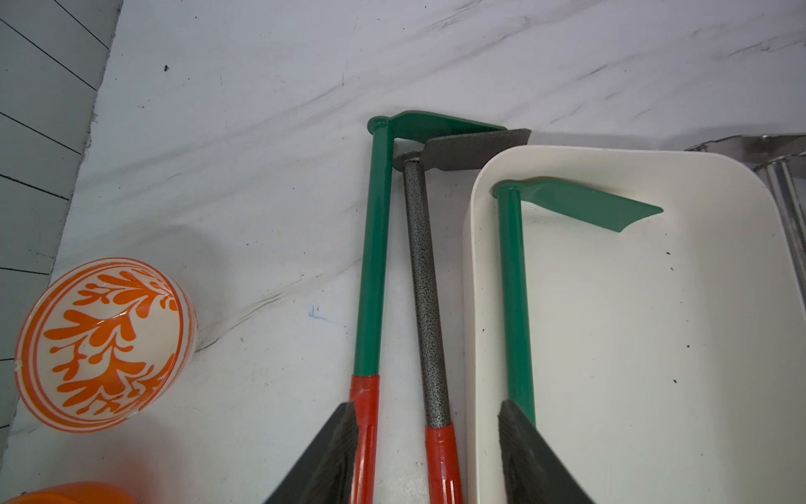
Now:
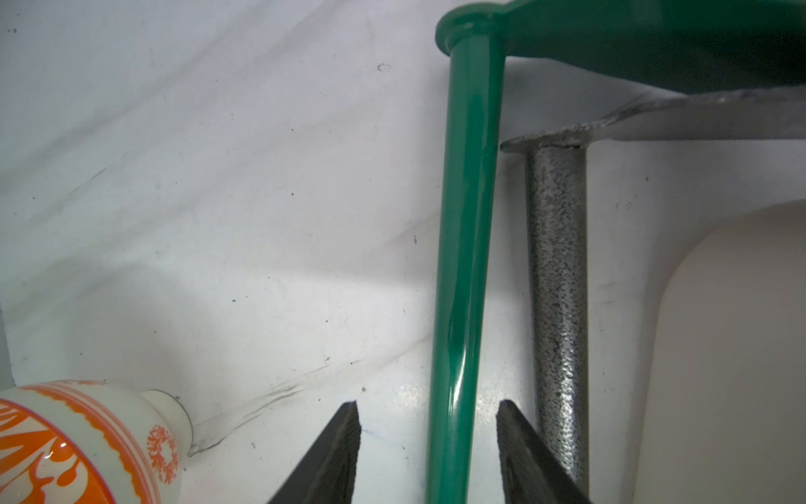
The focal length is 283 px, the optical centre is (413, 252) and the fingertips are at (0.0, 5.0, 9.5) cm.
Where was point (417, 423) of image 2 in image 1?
[354, 309]
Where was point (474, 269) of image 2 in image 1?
[382, 222]
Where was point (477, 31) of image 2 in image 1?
[382, 125]
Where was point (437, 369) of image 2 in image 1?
[365, 273]
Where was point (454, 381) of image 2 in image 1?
[373, 278]
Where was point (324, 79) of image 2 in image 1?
[317, 140]
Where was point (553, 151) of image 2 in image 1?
[410, 163]
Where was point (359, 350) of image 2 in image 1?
[322, 268]
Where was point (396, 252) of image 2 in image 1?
[346, 216]
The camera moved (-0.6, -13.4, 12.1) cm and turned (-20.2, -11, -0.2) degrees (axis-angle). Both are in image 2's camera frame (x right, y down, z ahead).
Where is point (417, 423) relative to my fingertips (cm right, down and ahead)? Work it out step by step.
Same point in image 1: (354, 309)
Lens distortion: small
Corrected for the turn = (354, 309) rotated by (20.2, 11, 0.2) degrees = (410, 208)
Shift in y = 208 - 423 = -215 px
Pixels from centre = 208 - 252 = -44 px
Depth = (focal length × move down - pixels from centre × move ahead) / shift = (283 × (-13.4) - (-44) × 12.1) / (-215) = (-3792.2 - (-532.4)) / (-215) = -3259.8 / (-215) = 15.2 cm
Right of the camera ≈ 0.2 cm
Down from the camera ≈ 8.6 cm
Offset = (right, down, depth) - fingertips = (0.2, 8.6, 15.2) - (0.0, 5.0, 9.5) = (0.2, 3.6, 5.7) cm
Is that point where the fingertips would close? no
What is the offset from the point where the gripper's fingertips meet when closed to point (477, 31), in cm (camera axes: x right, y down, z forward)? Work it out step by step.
Same point in image 1: (382, 125)
Lens distortion: small, but non-square pixels can throw off triangulation
Depth by eye ≈ 10.4 cm
Right of the camera ≈ 2.3 cm
Down from the camera ≈ -7.6 cm
Offset = (right, down, depth) - fingertips = (2.3, -7.6, 10.4) - (0.0, 5.0, 9.5) = (2.3, -12.6, 0.9) cm
Is that point where the fingertips would close? no
